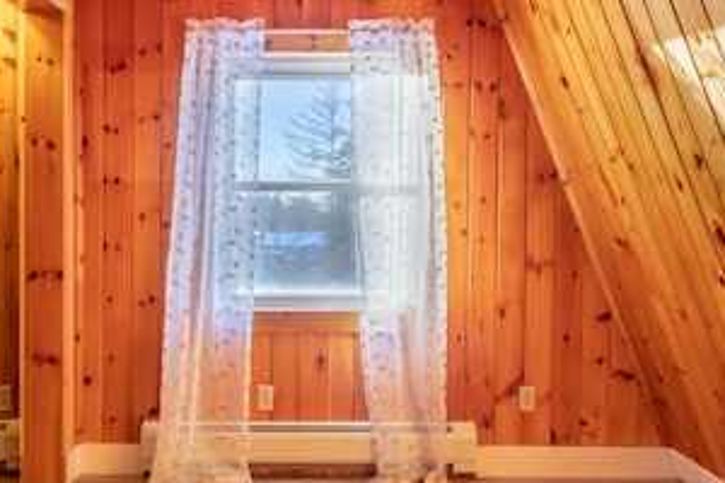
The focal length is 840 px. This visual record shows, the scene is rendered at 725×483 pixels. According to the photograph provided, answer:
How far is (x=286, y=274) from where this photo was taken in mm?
3829

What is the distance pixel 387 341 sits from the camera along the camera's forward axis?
3.62 m

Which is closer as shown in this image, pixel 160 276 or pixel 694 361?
pixel 694 361

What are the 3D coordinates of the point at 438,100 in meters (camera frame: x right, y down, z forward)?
(0.33, -0.60, 3.67)

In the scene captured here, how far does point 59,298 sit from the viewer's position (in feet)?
11.5

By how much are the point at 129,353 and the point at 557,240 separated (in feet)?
6.45

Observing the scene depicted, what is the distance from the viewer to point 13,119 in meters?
3.72

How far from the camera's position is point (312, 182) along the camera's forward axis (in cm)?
381

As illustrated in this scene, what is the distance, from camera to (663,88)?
234 cm

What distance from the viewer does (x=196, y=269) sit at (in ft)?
11.8

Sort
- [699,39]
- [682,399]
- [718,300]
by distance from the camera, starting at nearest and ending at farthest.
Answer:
[699,39] < [718,300] < [682,399]

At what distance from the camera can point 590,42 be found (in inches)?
107

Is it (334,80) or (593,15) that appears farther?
(334,80)

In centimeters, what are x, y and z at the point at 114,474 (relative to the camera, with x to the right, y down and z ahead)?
(-110, 103, 368)

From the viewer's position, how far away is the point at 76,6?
3723mm

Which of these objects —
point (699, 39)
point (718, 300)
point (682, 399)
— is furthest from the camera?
point (682, 399)

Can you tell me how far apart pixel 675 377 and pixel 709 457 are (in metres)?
0.40

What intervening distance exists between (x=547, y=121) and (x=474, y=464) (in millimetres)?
1519

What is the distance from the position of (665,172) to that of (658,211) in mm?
206

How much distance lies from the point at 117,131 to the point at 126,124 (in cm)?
5

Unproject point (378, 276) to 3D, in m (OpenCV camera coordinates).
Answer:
(0.07, 0.15, 3.62)

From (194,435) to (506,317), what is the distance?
145 centimetres
